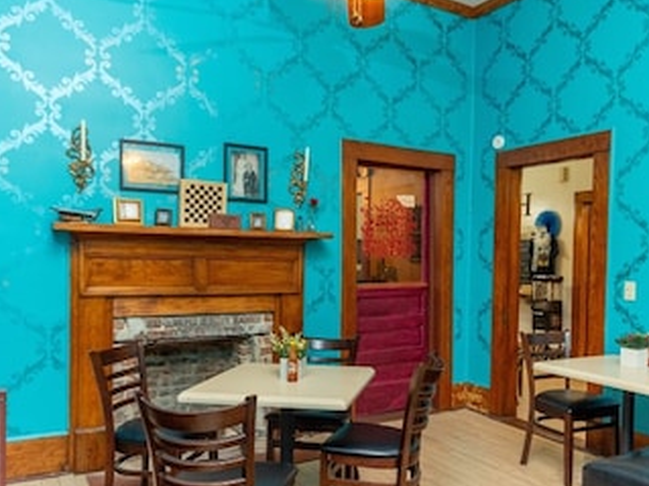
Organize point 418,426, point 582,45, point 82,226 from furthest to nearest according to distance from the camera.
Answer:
point 582,45, point 82,226, point 418,426

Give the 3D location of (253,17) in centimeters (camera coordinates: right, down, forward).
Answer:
(-49, -164, 447)

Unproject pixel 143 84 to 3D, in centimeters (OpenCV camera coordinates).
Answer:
(-118, -104, 413)

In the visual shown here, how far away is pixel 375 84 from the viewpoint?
16.2 ft

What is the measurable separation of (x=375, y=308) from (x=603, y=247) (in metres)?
1.91

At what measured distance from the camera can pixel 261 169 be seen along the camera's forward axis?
176 inches

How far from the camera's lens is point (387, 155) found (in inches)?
196

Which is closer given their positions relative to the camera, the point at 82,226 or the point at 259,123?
the point at 82,226

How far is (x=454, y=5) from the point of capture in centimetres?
526

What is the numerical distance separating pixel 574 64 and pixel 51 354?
4176mm

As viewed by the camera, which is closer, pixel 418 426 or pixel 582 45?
pixel 418 426

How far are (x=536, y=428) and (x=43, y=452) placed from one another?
3.10 meters

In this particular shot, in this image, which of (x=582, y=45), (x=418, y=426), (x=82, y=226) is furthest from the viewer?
(x=582, y=45)

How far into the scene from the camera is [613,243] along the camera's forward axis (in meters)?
4.05

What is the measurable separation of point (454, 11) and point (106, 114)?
10.3 feet

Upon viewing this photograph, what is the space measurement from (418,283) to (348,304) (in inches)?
33.2

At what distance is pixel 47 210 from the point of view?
12.7ft

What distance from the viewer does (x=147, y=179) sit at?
4.10 meters

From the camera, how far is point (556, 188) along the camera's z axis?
8150 millimetres

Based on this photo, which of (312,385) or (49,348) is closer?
(312,385)

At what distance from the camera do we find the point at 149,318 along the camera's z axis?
12.9ft

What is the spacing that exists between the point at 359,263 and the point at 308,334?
81 centimetres

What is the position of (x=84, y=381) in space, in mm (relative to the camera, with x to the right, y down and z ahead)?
(-1467, 869, 3793)
